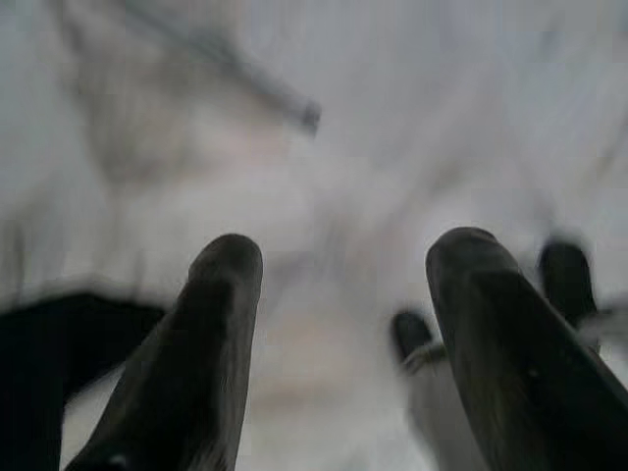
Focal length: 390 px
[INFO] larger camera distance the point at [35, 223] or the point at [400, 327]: point at [35, 223]
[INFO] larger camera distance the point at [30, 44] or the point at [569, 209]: point at [30, 44]
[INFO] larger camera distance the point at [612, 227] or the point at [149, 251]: point at [149, 251]
